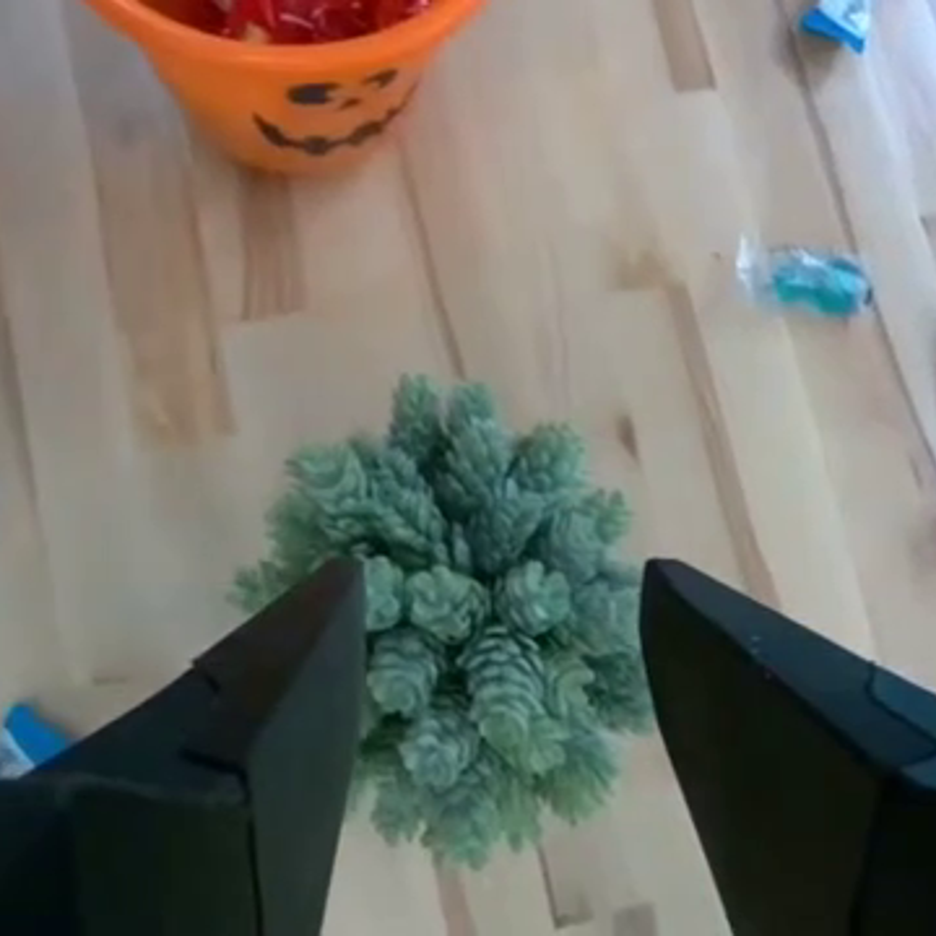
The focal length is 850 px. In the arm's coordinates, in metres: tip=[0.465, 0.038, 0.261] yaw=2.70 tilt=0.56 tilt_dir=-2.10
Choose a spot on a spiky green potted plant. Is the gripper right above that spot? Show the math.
Spiky green potted plant: at (464, 661)
Spot straight below the gripper: (459, 622)
Error right in the image ≈ 0.002 m
Error up in the image ≈ -0.010 m
Image right, in the arm's axes = (cos(yaw), sin(yaw)) = (cos(2.70), sin(2.70)) = (-0.904, 0.427)
Image up, in the arm's axes = (-sin(yaw), cos(yaw)) = (-0.427, -0.904)
Move = error right * image right + error up * image up = 0.002 * (-0.904, 0.427) + (-0.010) * (-0.427, -0.904) = (0.002, 0.010) m
Goal = tip + move = (0.465, 0.038) + (0.002, 0.010) = (0.467, 0.048) m
Distance to move = sqrt(0.002^2 + 0.010^2) = 0.010 m
Lined up (within 0.02 m)? 0.010 < 0.02, so yes
